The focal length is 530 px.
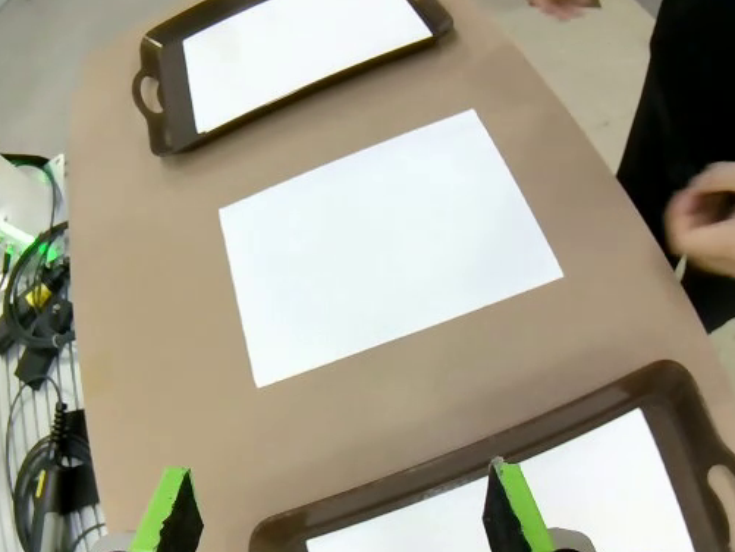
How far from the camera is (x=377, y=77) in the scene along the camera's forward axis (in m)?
0.509

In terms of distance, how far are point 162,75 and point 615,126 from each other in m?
1.214

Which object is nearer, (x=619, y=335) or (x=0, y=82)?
(x=619, y=335)

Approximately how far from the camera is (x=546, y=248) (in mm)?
406

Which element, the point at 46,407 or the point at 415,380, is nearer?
the point at 415,380

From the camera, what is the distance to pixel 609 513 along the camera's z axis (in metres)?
0.329

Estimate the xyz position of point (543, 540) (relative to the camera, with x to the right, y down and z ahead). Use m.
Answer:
(0.037, 0.053, 0.096)

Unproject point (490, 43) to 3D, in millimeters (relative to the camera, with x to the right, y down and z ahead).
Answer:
(124, -231, 489)

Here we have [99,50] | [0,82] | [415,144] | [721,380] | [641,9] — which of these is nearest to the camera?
[721,380]

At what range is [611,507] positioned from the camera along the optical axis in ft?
1.084

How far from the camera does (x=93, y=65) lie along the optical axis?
689 mm

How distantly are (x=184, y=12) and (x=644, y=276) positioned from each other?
626 mm

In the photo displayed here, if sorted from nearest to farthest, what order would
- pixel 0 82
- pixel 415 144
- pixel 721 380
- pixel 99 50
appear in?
pixel 721 380 < pixel 415 144 < pixel 99 50 < pixel 0 82

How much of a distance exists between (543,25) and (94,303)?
1596 millimetres

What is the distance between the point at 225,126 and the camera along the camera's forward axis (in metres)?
0.527

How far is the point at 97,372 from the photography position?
1.547 feet

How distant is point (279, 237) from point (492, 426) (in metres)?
0.246

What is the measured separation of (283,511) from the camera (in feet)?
1.263

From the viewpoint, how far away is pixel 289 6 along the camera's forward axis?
0.597 meters

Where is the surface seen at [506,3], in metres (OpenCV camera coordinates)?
(0.488, -0.934, 1.634)

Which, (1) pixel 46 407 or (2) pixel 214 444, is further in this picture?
(1) pixel 46 407

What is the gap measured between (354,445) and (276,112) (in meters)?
0.338

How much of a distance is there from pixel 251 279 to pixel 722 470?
420 millimetres
